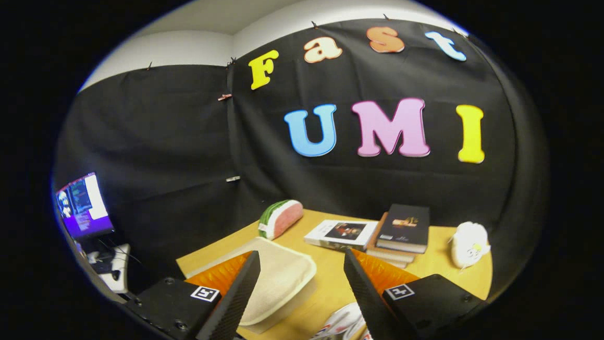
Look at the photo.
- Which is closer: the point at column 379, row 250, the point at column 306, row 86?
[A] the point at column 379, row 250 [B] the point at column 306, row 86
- [A]
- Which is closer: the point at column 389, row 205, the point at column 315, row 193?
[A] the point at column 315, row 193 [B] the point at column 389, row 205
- [B]
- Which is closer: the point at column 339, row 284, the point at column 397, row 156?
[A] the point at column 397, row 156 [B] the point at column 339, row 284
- [B]
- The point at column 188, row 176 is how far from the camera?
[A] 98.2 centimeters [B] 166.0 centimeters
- [A]
